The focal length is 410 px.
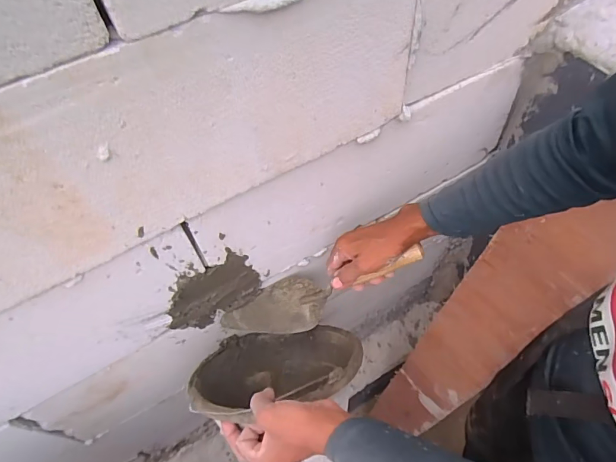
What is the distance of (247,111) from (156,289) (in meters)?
0.253

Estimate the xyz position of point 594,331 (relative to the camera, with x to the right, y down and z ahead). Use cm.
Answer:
(25.1, 8.8, 35.5)

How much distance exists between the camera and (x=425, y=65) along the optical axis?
0.482 metres

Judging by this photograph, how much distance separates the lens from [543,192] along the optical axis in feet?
1.409

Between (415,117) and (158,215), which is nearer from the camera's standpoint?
(158,215)

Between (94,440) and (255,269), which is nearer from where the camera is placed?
(255,269)

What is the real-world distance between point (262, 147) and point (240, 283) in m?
0.237

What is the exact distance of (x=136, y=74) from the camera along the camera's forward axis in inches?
12.13

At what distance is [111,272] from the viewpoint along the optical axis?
44.1 centimetres

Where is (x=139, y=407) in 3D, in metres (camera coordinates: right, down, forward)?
(-0.292, 0.305, 0.701)

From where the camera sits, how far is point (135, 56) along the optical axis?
0.980 ft

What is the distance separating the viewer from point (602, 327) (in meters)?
0.346

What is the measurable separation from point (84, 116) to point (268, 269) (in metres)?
0.350

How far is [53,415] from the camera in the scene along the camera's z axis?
575 mm

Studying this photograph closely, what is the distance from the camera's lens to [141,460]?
87.9 centimetres

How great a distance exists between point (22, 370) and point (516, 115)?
0.787 metres

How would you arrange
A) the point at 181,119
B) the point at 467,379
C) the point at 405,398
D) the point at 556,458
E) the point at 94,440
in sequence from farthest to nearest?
the point at 405,398
the point at 467,379
the point at 94,440
the point at 556,458
the point at 181,119

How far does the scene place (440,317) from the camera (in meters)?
0.812

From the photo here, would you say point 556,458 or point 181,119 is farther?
point 556,458

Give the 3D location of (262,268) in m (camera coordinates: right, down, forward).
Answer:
(-0.067, 0.054, 0.594)

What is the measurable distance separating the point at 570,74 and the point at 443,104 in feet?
0.604

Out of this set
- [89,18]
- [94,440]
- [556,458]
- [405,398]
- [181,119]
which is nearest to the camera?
[89,18]

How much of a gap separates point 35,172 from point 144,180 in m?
0.085
